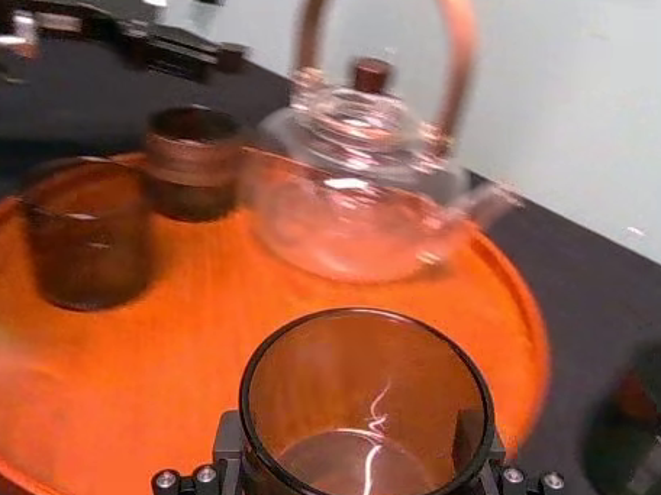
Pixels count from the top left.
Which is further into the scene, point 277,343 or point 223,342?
Point 223,342 is deeper.

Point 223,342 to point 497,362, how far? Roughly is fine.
Estimated: 6 inches.

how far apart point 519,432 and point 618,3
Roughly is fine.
About 14 inches, straight-line.

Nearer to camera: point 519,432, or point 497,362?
Closer: point 519,432

